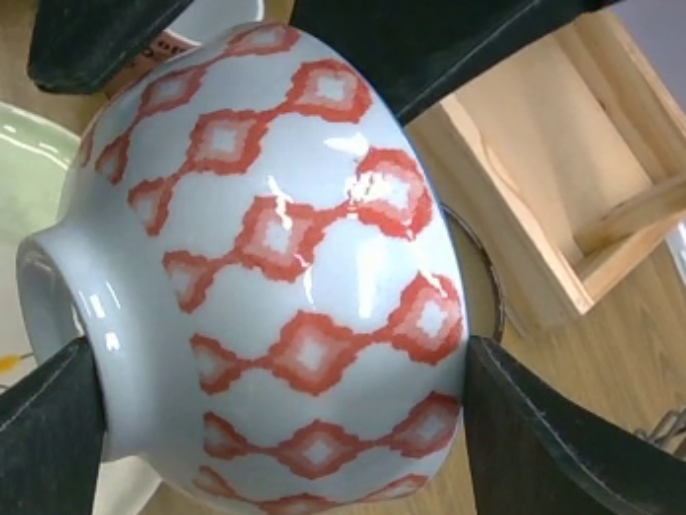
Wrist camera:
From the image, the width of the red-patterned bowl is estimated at 6.6 cm.
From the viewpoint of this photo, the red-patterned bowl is 12.9 cm away.
